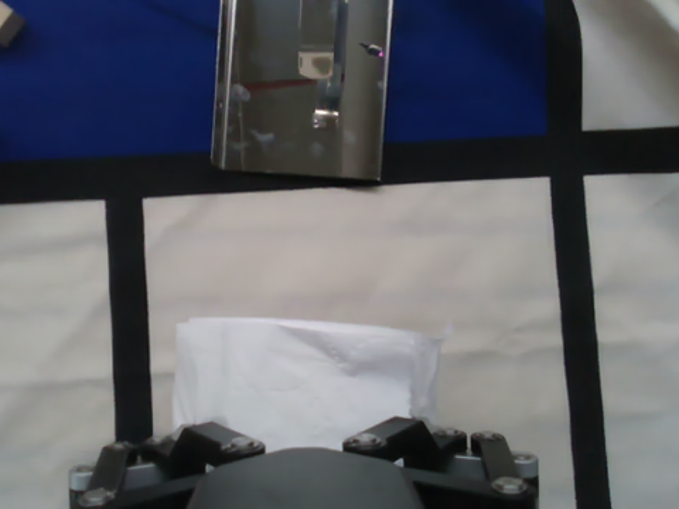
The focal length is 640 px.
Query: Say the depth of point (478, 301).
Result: 0.384 m
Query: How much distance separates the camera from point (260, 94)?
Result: 0.374 m
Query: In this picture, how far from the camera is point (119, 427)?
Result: 0.363 m
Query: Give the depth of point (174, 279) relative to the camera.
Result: 0.369 m
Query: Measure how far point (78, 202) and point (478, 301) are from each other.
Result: 0.242 m
